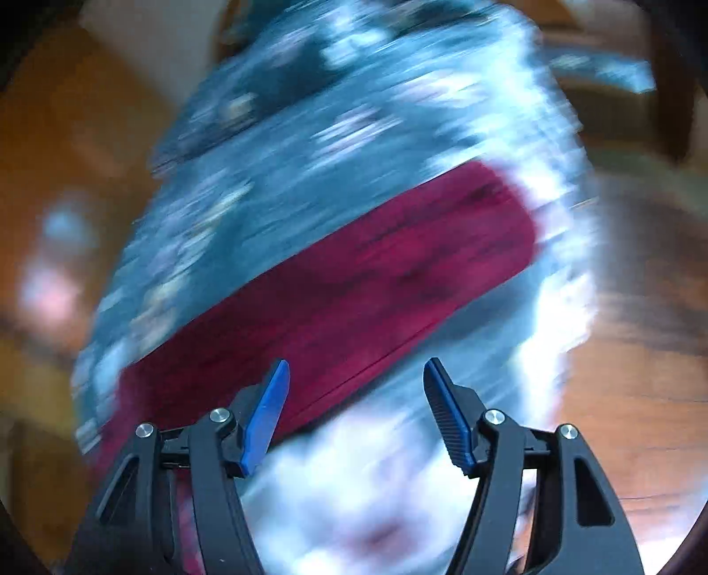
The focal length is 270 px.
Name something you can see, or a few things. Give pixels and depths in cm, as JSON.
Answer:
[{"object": "sleeve", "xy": [354, 283], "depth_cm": 18.6}]

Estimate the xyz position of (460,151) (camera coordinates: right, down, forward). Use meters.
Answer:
(0.092, -0.125, 0.197)

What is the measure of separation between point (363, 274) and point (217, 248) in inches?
9.40

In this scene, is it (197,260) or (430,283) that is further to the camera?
(197,260)

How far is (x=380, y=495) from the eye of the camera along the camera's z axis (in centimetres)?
12.7

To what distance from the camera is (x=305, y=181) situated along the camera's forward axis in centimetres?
27.6

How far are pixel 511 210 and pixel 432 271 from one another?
0.08m

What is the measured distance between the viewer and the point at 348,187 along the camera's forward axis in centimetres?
23.5

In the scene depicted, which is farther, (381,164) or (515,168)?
(381,164)

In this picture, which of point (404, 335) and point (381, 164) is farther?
point (381, 164)

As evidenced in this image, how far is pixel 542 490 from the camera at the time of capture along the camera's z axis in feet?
0.17

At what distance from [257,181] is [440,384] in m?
0.37

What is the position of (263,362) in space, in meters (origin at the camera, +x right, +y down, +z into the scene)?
(-0.067, 0.050, 0.191)

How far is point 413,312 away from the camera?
0.16 metres

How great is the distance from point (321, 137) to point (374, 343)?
282 millimetres

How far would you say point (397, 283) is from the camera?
0.17 meters

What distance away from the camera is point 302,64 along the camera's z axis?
423mm

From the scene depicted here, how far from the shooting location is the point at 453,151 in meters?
0.20
